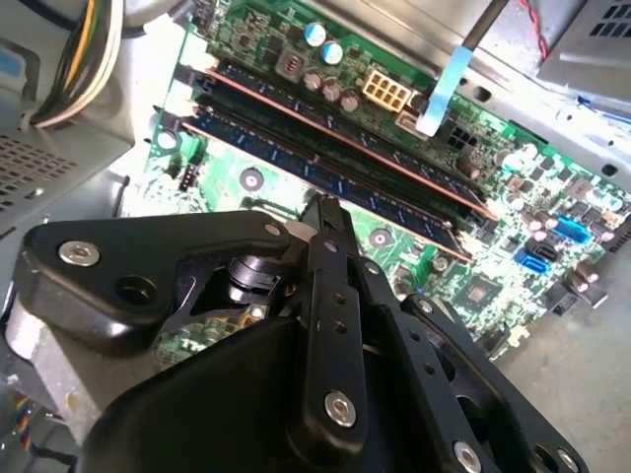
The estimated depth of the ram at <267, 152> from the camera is 6 inches.
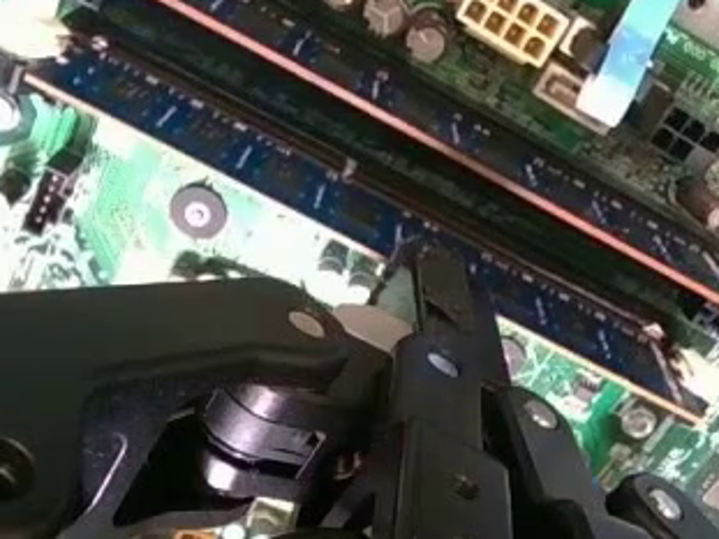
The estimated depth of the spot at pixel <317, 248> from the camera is 8 inches.
